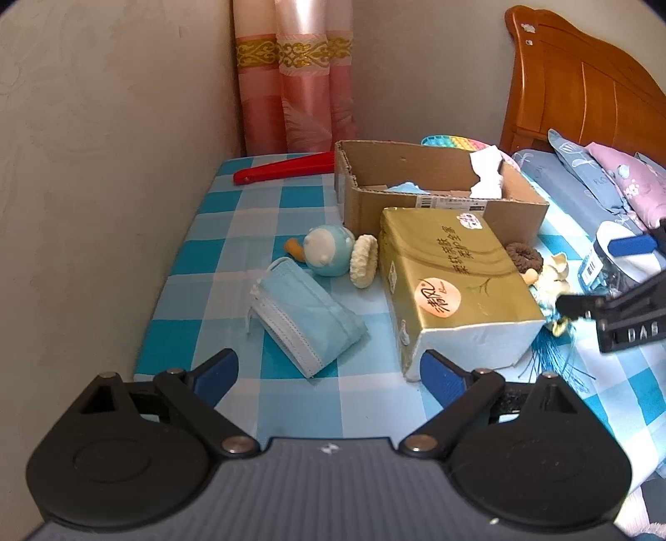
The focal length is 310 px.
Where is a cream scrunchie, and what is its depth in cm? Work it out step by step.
Position in the image: (364, 261)
Edges: (362, 289), (365, 235)
Apparent size = √((365 − 362)² + (289 − 235)²) = 54 px
Real size ≈ 4.6 cm
Distance = focal length × real size ÷ apparent size = 310 × 4.6 ÷ 54 = 26.4 cm
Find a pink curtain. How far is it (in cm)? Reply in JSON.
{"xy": [296, 83], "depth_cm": 46.9}
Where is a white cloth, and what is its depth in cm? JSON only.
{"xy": [487, 175], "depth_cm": 33.6}
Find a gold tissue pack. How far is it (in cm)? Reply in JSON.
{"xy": [450, 283], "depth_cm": 19.1}
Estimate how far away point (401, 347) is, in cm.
20.8
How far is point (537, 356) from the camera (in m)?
0.21
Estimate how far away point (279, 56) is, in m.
0.46
